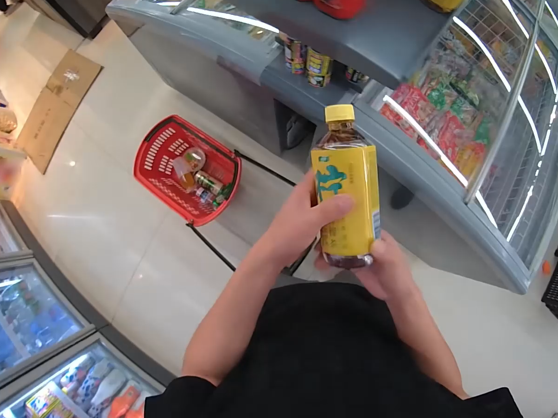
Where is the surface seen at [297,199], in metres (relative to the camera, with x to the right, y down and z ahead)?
(0.020, -0.010, 0.307)

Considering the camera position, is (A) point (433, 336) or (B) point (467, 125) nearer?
(A) point (433, 336)

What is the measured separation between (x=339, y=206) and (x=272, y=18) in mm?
334

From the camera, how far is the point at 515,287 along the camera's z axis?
619 millimetres

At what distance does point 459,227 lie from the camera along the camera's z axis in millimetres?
630

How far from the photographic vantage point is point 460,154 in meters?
1.09

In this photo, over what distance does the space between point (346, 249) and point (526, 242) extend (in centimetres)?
79.1

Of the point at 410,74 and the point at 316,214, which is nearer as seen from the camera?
the point at 316,214

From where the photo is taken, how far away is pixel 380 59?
0.32 metres

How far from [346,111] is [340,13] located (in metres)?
0.16

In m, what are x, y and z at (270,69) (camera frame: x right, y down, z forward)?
(-0.028, -0.316, 0.589)

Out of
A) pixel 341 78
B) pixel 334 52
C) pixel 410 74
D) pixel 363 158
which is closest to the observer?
pixel 363 158

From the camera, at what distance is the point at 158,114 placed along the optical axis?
1.59 m

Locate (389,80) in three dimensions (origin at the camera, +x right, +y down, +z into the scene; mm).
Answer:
(139, -172, 328)

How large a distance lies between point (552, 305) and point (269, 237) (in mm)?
2206

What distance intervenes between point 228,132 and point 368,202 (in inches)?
45.47

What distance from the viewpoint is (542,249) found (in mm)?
583

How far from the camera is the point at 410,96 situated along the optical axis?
1.03 meters

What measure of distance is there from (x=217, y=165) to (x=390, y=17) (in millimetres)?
1208

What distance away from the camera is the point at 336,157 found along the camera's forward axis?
26.7 centimetres

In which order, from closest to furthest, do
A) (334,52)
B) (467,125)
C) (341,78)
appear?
(334,52) < (341,78) < (467,125)

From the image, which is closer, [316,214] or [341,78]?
[316,214]

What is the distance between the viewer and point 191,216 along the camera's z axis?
3.644ft
